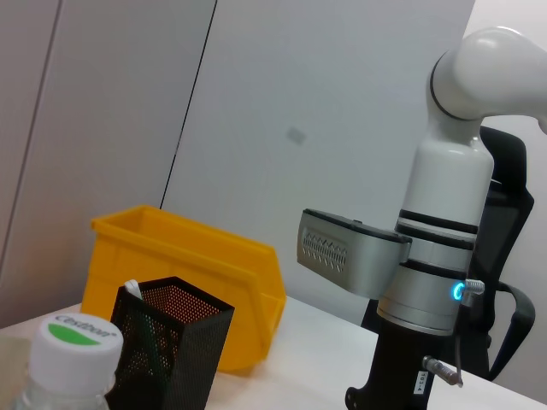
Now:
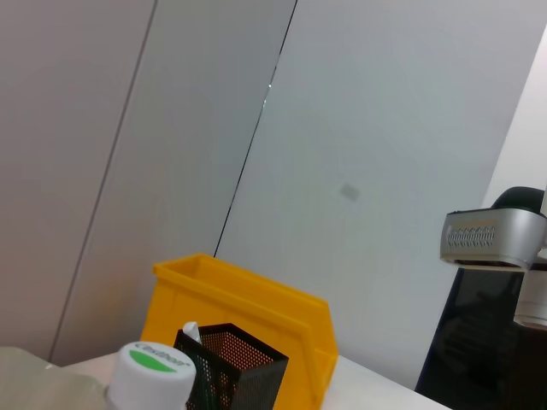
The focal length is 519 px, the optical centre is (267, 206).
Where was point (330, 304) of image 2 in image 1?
[279, 248]
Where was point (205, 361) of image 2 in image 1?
[148, 317]
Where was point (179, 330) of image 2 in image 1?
[120, 288]
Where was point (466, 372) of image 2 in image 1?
hidden
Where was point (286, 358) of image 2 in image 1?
[232, 308]
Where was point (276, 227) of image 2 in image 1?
[223, 174]
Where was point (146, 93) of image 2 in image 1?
[71, 34]
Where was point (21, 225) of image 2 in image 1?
out of view
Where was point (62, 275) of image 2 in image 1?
out of view
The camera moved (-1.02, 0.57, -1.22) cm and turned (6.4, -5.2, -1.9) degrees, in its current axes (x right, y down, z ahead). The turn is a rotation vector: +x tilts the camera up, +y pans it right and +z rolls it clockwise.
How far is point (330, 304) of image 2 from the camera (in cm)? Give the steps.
In image 1: (279, 248)
Lens distortion: small
Without the rotation = (279, 248) rotated by (-6.4, 5.2, 1.9) degrees = (325, 309)
Parallax in x = 325 − 330 = -5 px, too small to triangulate
Depth by eye ≈ 89.3 cm
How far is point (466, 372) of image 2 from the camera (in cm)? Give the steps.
In image 1: hidden, so can't triangulate
Depth by eye ≈ 200.3 cm
